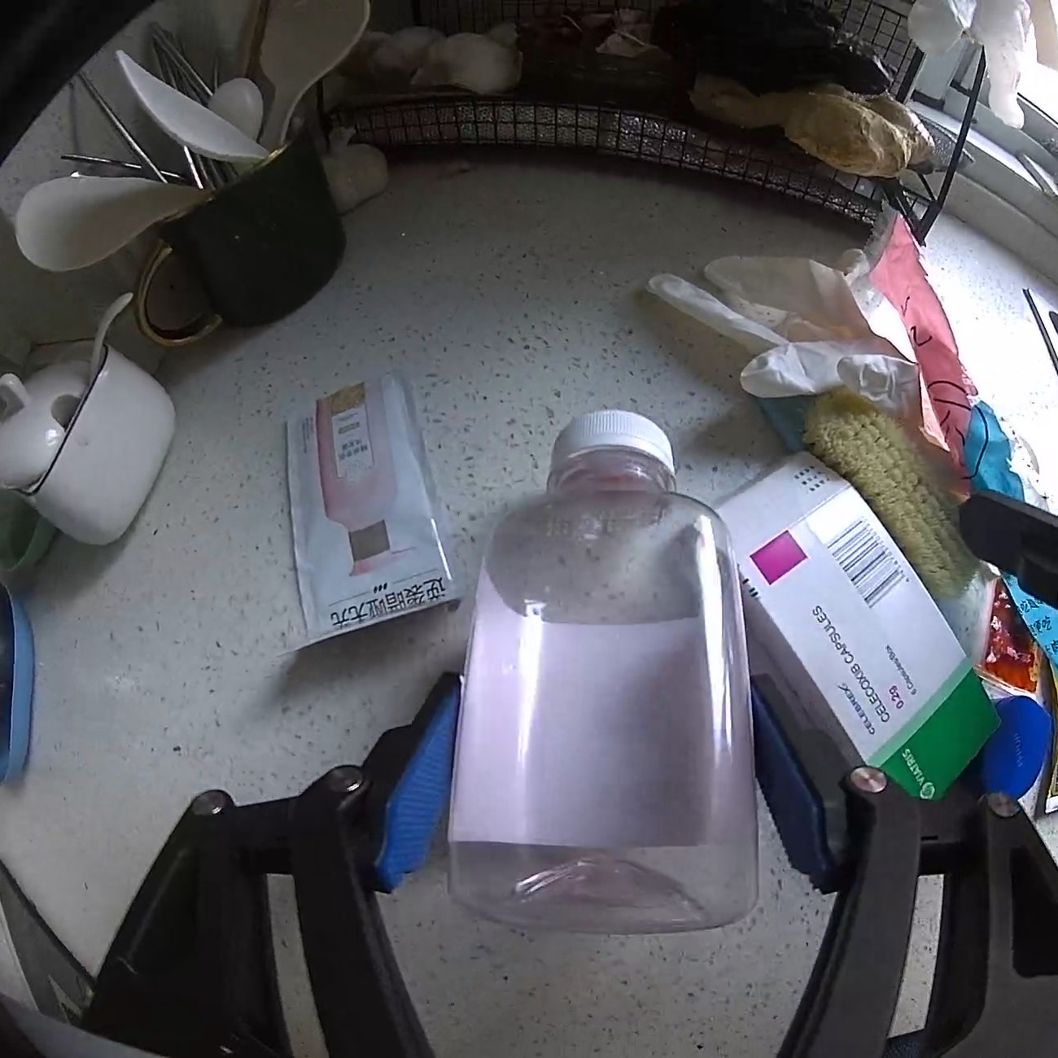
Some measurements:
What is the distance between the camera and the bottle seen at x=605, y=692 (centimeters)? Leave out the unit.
9
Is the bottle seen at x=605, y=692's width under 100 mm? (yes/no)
Yes.
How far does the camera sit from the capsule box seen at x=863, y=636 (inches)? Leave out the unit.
5
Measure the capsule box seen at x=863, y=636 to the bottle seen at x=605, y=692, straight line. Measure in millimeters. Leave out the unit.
93
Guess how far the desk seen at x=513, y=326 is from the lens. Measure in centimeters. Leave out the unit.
20
